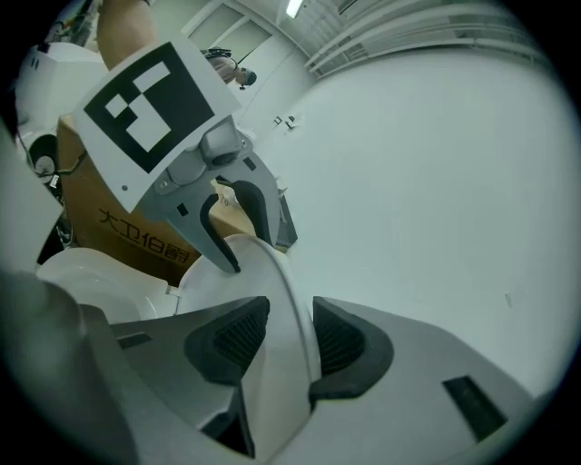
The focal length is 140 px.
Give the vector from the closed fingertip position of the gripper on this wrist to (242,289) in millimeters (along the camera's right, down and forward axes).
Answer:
(-46, 10, 31)

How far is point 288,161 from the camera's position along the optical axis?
2.577 ft

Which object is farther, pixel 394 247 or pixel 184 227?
pixel 394 247

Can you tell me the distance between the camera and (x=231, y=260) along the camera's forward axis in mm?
135

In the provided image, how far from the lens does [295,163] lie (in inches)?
27.58

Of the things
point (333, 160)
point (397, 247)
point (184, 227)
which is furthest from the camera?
point (333, 160)

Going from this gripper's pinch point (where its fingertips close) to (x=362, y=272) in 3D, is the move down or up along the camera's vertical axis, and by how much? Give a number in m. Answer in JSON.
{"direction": "down", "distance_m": 0.030}

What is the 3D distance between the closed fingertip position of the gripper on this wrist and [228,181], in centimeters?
10.8

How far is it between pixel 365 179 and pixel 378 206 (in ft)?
0.34

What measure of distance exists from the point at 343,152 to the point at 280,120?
203.6 centimetres

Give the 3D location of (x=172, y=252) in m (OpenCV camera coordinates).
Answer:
(-0.370, 0.065, 0.347)

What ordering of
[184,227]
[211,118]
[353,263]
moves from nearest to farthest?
[211,118] < [184,227] < [353,263]

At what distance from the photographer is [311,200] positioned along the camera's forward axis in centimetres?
47.0

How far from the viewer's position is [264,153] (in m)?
1.38

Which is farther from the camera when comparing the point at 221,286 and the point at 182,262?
the point at 182,262

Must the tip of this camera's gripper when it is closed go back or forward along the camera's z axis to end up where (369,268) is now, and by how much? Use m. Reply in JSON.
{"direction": "forward", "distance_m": 0.140}

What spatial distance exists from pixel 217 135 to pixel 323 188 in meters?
0.42

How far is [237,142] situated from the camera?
0.08 meters

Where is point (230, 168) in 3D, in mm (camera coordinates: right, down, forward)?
(-52, -53, 105)

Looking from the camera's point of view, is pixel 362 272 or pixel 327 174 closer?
pixel 362 272

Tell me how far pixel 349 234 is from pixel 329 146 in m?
0.45

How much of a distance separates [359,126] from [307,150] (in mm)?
301

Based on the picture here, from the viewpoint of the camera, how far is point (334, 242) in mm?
333

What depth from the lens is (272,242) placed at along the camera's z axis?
15.8cm

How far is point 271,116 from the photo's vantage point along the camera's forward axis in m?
2.31

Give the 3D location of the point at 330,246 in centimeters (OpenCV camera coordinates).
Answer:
(9.9, 3.9, 33.6)

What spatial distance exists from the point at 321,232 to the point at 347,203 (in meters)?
0.10
